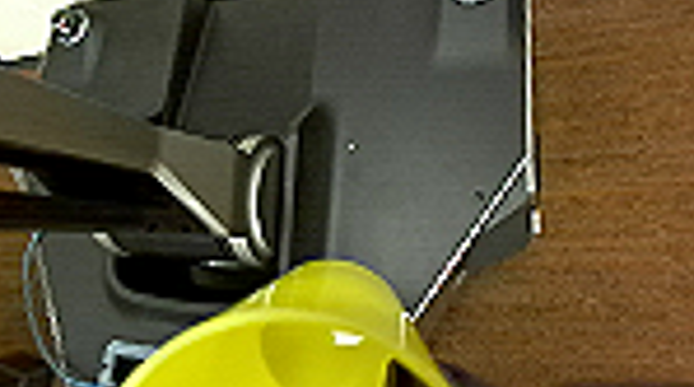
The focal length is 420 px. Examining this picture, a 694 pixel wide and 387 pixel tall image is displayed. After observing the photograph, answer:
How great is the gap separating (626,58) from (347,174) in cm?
50.2

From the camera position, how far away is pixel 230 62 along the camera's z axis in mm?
555

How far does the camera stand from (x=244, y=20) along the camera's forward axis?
0.569 metres

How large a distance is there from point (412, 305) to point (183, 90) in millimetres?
394

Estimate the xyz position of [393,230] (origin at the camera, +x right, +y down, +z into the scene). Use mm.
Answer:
(45, 36, 408)

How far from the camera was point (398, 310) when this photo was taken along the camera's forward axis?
15.2 centimetres

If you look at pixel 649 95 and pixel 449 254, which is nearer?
pixel 449 254

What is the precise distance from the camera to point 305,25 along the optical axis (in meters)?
0.530

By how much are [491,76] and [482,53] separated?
28mm

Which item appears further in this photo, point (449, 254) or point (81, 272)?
point (81, 272)

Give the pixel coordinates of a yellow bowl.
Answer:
[305, 347]

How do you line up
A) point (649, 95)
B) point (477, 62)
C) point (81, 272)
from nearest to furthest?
point (477, 62), point (81, 272), point (649, 95)

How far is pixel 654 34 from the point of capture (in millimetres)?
619

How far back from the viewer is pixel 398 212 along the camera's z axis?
41.1 centimetres

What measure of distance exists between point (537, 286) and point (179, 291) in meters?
0.516

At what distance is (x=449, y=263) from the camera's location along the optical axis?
0.389 meters

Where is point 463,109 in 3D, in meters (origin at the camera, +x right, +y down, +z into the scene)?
(0.117, -0.084, 0.419)

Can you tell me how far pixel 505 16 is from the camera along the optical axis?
1.398 ft
